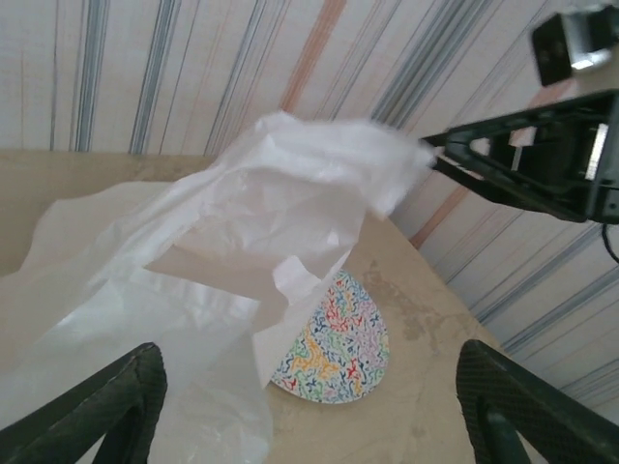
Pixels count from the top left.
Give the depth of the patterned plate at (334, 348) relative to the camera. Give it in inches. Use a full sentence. From the viewpoint of this photo, the patterned plate at (334, 348) is 20.7 inches away.
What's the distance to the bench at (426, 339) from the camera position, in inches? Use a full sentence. By my estimate, the bench at (426, 339) is 24.9 inches from the camera.
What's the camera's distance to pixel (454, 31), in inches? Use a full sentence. From the viewpoint of this photo, pixel (454, 31) is 31.0 inches away.
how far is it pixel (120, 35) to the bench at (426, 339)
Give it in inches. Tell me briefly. Straight-line distance, pixel (120, 35) to the bench at (426, 339): 25.4 inches.
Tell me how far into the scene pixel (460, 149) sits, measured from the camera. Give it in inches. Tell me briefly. The camera's distance to pixel (460, 149) comes out to 8.1 inches.
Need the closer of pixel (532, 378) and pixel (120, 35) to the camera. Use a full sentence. Of pixel (532, 378) and pixel (120, 35), nearest the camera position is pixel (532, 378).
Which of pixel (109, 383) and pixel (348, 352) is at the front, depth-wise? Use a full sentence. Of pixel (109, 383) and pixel (348, 352), the lower depth value goes to pixel (109, 383).
